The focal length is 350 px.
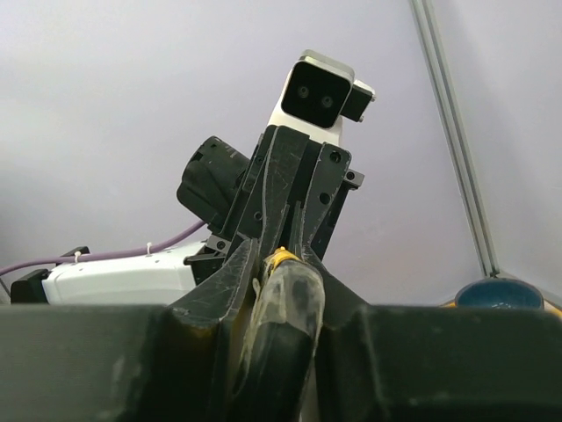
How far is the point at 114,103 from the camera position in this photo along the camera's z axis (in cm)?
67.8

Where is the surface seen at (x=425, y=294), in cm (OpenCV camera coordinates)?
(35.4, 20.8, 84.6)

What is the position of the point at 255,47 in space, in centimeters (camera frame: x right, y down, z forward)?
(-5.6, -33.5, 70.1)

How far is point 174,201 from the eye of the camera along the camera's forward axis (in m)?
0.73

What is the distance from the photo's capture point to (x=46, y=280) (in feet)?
1.18

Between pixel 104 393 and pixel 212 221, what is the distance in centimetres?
29.4

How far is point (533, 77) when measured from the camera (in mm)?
561

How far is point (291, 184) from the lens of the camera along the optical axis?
0.21m

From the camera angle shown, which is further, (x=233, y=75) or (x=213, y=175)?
(x=233, y=75)

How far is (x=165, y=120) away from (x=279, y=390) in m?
0.71

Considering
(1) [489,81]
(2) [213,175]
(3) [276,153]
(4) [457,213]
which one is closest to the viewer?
(3) [276,153]

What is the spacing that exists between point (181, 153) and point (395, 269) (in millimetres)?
558

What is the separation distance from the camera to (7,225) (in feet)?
2.25

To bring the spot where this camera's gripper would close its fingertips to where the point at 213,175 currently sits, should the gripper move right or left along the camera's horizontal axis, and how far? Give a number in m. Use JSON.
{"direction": "left", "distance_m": 0.057}

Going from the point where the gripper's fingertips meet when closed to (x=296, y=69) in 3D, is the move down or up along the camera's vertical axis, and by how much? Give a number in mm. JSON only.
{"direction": "up", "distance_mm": 113}

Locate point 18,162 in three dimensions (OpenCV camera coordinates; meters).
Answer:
(-0.517, -0.095, 0.668)

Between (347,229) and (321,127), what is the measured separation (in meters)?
0.56

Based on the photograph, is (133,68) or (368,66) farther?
(368,66)

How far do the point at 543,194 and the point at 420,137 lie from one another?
26.4 centimetres

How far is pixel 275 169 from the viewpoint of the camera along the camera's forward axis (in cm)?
21.2

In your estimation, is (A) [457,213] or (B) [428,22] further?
(A) [457,213]

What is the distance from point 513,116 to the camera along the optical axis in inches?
24.74

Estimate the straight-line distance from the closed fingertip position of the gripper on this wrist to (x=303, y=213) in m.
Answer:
0.05

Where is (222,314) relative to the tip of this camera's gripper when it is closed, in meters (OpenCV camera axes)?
(-0.010, 0.004, -0.076)

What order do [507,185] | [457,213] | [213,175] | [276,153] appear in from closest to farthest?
[276,153], [213,175], [507,185], [457,213]

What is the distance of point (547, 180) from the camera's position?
611 mm

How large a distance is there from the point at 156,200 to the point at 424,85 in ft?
2.09
